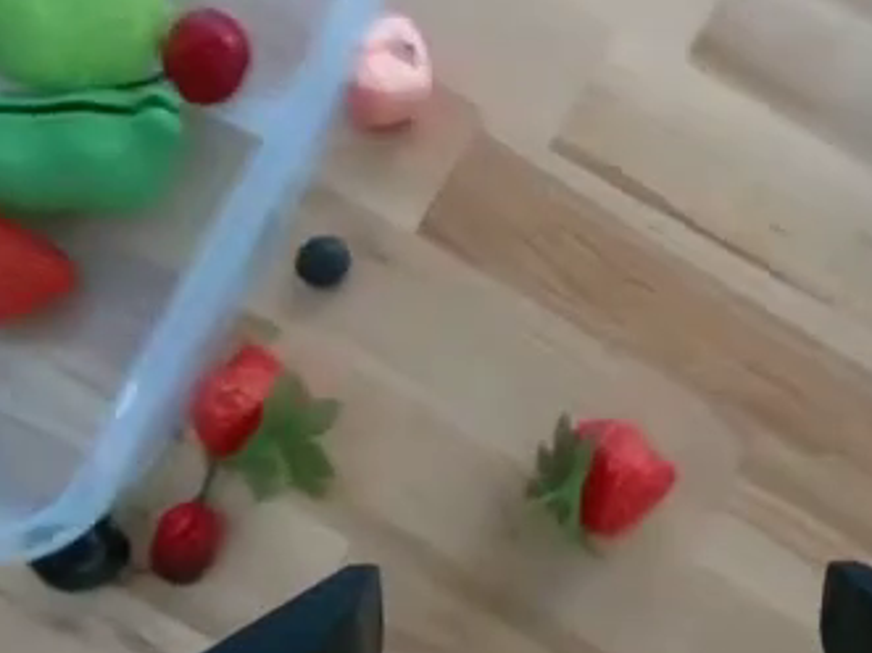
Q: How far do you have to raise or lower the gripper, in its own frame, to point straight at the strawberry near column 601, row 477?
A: Down by 0.031 m.
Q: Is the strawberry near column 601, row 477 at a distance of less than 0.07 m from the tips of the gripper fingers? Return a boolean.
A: False
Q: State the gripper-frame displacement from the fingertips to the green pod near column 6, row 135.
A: Left by 0.148 m / up by 0.056 m / forward by 0.138 m.
